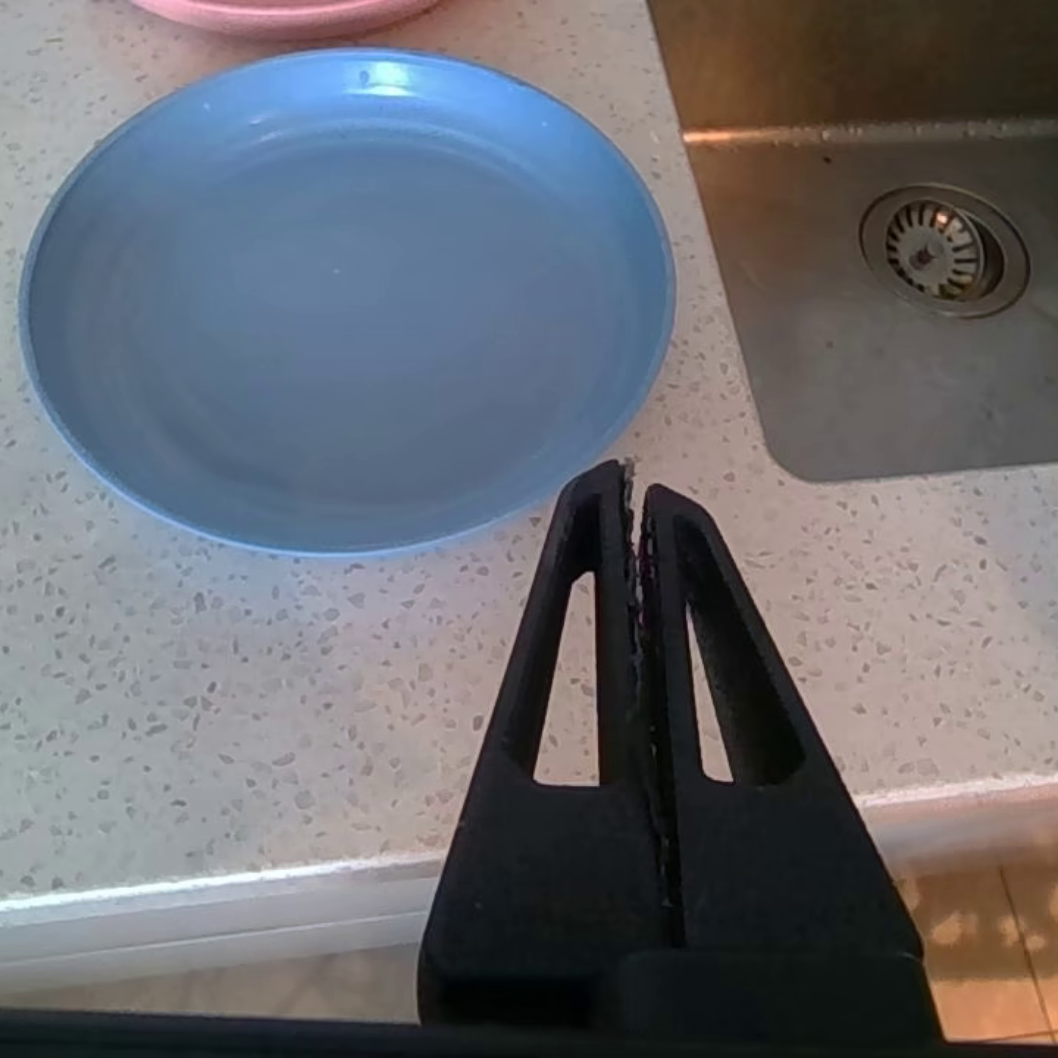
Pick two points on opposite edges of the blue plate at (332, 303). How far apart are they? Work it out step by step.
Real size ≈ 19.1 cm
Edges: (18, 303), (673, 303)
Apparent size = 673 - 18 = 655 px
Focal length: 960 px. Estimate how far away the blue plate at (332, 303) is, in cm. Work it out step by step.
Depth = focal length * real size / apparent size = 960 * 19.1 / 655 = 28.0 cm
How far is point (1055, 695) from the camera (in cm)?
26.9
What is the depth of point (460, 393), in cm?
29.2
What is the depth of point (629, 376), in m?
0.280
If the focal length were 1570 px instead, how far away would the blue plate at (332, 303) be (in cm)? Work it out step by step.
Depth = focal length * real size / apparent size = 1570 * 19.1 / 655 = 45.8 cm
